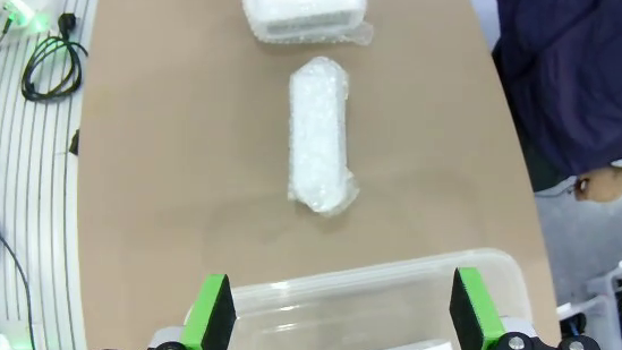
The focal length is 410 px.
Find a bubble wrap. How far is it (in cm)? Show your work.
Position in the image: (321, 179)
Endpoints: (290, 136), (346, 136)
Size in the image = 346 − 290 = 56 px
Physical size ≈ 5.9 cm
Distance = focal length × physical size ÷ size in the image = 410 × 5.9 ÷ 56 = 43.2 cm
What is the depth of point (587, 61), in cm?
51.1
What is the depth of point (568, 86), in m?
0.554
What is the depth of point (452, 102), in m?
0.536
